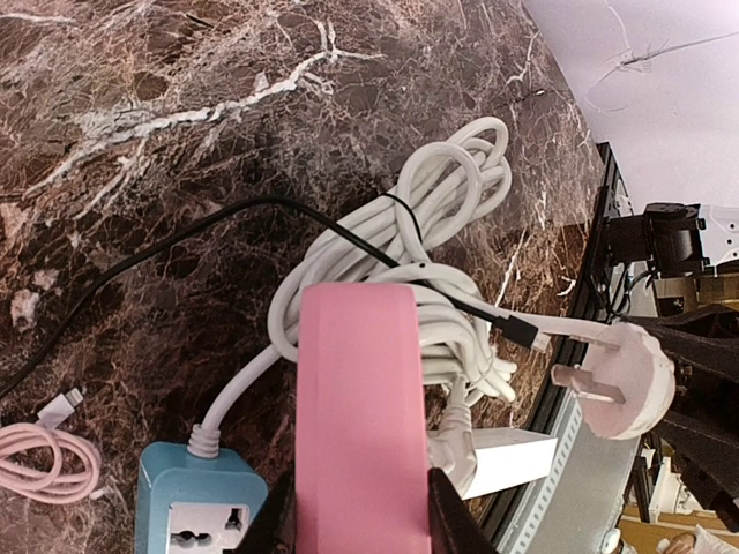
In terms of distance from the camera, by what margin does the point at (475, 38) exceed the point at (37, 455)? (in mm) 212
What distance is the point at (310, 277) from the camera at? (in mm) 161
Is the point at (146, 398) at a shallower depth than the point at (290, 264)? Yes
Depth of the point at (602, 107) from the viewer? (in mm) 535
Estimate the distance between the camera and the point at (561, 410). (in mm) 366
